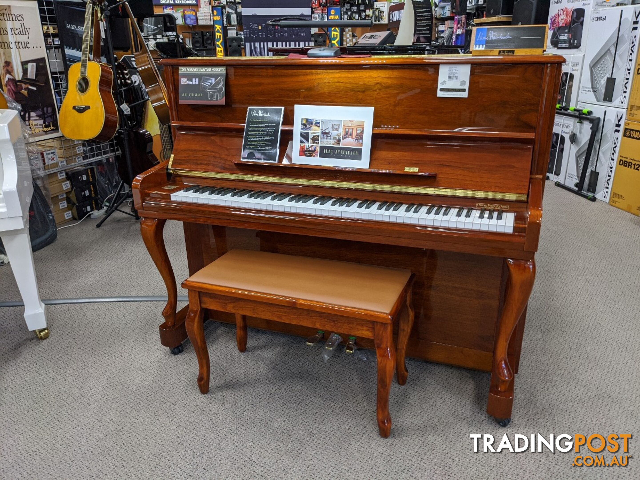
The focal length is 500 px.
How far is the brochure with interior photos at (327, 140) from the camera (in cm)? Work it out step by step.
Edges: (292, 136), (371, 136)
True size ≈ 29.3 cm
Size in pixels = 371 − 292 = 79 px
Depth = focal length × true size ÷ size in pixels = 500 × 29.3 ÷ 79 = 185.4 cm
